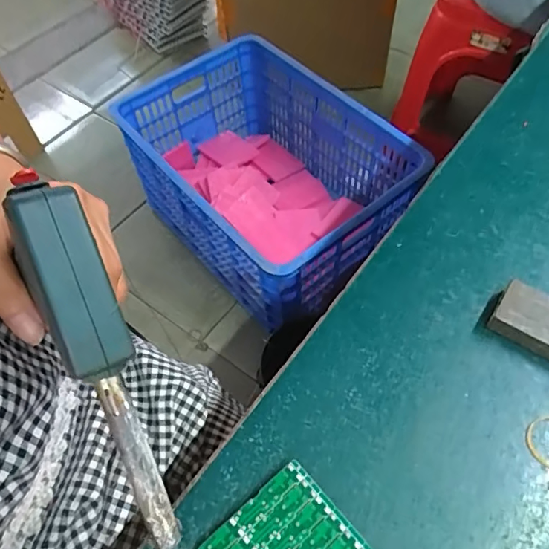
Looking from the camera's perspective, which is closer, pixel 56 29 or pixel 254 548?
pixel 254 548

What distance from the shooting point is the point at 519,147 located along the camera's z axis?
40.6 centimetres

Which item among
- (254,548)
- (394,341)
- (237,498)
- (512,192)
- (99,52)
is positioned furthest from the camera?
(99,52)

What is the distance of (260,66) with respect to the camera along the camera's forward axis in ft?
3.748

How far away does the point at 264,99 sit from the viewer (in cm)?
121.3

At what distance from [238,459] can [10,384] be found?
0.421 feet

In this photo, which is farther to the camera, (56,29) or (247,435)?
(56,29)

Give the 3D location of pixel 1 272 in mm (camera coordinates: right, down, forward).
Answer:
(-138, -1, 251)

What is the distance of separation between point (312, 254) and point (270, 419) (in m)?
0.555

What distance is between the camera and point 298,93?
43.78 inches

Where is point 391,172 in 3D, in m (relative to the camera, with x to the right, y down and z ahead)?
(0.248, -0.216, 1.043)

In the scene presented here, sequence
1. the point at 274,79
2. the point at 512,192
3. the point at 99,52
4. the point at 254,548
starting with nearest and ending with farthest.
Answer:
1. the point at 254,548
2. the point at 512,192
3. the point at 274,79
4. the point at 99,52

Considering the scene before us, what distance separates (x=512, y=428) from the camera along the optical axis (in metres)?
0.284

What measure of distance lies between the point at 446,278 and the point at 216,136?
1.015m

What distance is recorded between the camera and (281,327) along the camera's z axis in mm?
902

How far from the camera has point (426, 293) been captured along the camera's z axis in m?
0.330

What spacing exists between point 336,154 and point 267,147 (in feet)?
0.627

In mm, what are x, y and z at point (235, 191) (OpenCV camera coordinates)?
(-91, -192, 1142)

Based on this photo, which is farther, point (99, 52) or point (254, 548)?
point (99, 52)

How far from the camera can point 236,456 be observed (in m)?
0.281

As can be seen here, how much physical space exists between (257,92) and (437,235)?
958 mm

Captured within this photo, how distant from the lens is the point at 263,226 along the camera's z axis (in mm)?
1108

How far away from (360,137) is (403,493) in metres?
0.878
